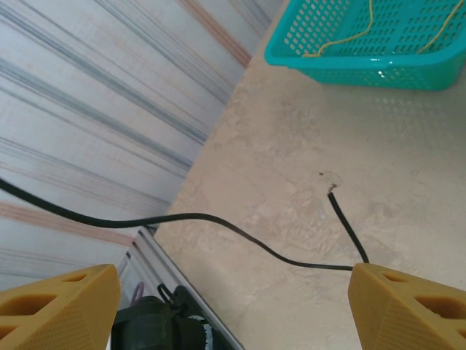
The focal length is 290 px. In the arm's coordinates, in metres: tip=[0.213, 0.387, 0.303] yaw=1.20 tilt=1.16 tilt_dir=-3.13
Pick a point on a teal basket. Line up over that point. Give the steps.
Teal basket: pixel (384, 58)
Where the gripper would land: (423, 325)
Error right in the picture ~ 0.058 m (as if seen from straight overhead; perspective puts the point's pixel left of the landing spot)
Error up in the picture ~ 0.236 m
Picture right, in the arm's axes = (cos(yaw), sin(yaw)) = (cos(1.20), sin(1.20)) = (0.362, 0.932)
Picture up, in the arm's axes = (-sin(yaw), cos(yaw)) = (-0.932, 0.362)
Move = error right * picture right + error up * picture up = 0.058 * (0.362, 0.932) + 0.236 * (-0.932, 0.362) = (-0.199, 0.139) m
Goal = tip + move = (0.213, 0.387) + (-0.199, 0.139) = (0.014, 0.526) m
Distance to move = sqrt((-0.199)**2 + 0.139**2) = 0.243 m
Lined up before the move (within 0.02 m)? 0.243 >= 0.02, so no
